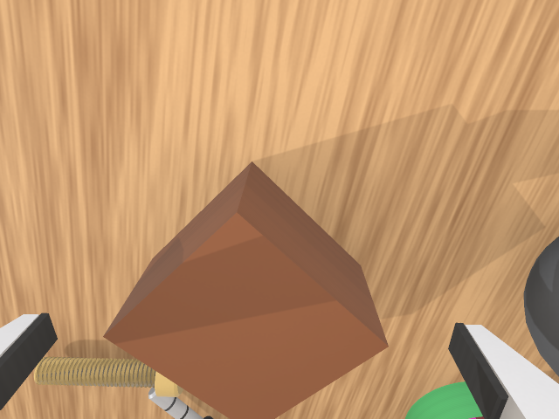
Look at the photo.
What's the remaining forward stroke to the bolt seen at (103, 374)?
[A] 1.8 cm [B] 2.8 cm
A

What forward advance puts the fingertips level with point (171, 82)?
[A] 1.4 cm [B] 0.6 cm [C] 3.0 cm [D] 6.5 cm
C

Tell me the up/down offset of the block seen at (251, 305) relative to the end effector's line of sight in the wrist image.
up 1.4 cm

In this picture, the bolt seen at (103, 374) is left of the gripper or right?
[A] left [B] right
A

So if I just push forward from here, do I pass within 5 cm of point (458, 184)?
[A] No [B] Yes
A

